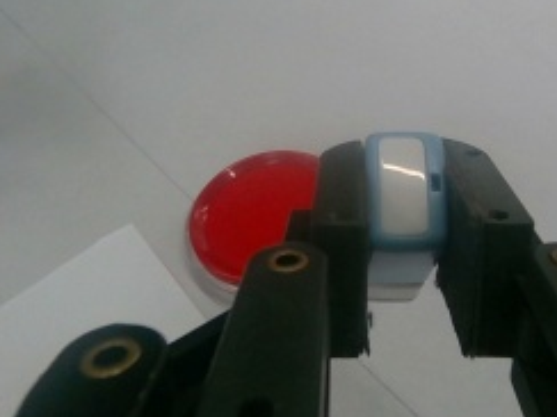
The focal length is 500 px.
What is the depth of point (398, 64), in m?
0.320
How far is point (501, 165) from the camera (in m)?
0.255
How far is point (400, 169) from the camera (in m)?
0.091
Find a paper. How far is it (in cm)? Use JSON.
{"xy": [112, 285], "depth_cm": 22.3}
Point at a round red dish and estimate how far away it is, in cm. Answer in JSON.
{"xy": [263, 187], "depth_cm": 23.9}
